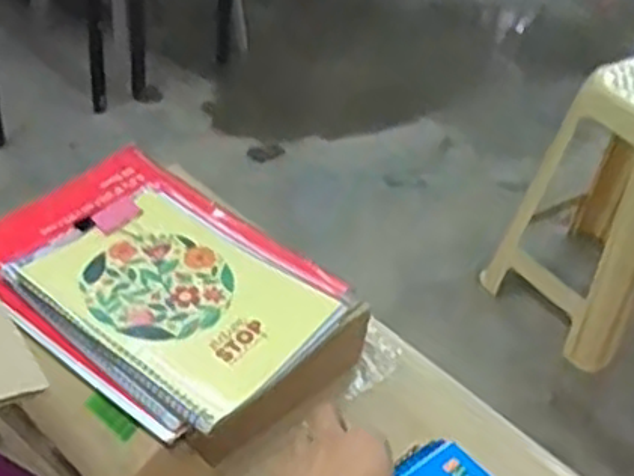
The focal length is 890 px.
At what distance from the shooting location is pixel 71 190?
839 millimetres

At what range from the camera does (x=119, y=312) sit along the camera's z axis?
690mm

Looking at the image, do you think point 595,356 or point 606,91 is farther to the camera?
point 595,356

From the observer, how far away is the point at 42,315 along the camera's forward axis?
0.696 metres

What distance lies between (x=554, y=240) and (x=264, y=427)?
2.168 meters

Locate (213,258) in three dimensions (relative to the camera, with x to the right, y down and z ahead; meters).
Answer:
(-0.088, 0.017, 0.751)

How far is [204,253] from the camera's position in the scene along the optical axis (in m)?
0.754

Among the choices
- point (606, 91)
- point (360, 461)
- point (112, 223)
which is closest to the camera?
point (360, 461)

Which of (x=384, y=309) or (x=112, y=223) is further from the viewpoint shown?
(x=384, y=309)

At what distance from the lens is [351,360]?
2.613ft

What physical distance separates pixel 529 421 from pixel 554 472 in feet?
5.452

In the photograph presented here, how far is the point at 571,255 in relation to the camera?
2.731 metres

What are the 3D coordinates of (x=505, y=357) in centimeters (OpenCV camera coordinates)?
(50.9, 32.4, 239.7)

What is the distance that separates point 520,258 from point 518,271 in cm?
3.7

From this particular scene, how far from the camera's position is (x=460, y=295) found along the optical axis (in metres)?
2.508

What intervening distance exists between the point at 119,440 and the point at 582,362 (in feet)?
6.074

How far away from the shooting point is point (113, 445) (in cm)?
64.9

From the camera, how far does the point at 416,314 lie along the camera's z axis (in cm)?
248.3

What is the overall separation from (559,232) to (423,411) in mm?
2090

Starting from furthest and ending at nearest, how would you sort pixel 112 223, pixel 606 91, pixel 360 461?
pixel 606 91
pixel 112 223
pixel 360 461

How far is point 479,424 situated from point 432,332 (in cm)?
169.1

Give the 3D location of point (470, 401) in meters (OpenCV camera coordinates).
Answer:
(0.136, 0.145, 0.787)
